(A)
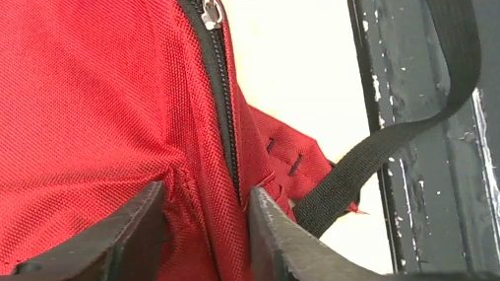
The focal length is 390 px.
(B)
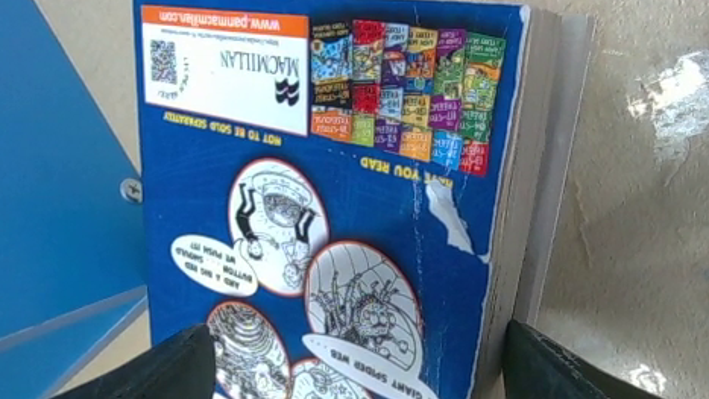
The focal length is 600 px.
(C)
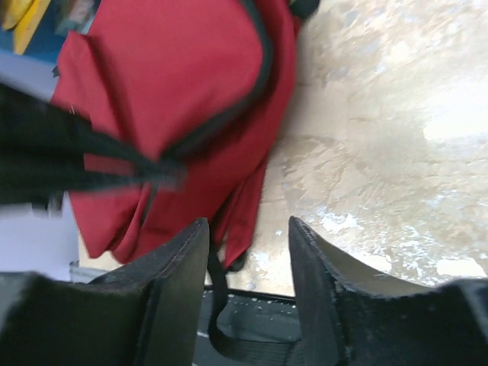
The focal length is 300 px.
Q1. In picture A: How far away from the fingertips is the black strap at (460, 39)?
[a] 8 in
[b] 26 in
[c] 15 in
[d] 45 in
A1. [a] 8 in

